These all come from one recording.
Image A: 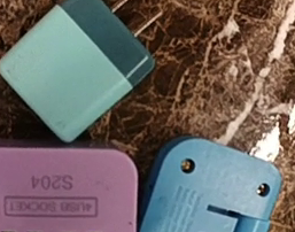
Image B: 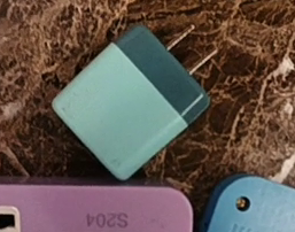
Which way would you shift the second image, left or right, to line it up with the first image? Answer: left
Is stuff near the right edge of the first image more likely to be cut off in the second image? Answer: yes
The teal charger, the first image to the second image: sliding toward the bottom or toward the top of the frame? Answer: toward the bottom
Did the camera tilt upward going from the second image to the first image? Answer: no
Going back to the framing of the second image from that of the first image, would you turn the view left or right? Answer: left
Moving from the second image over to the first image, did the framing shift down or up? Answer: down
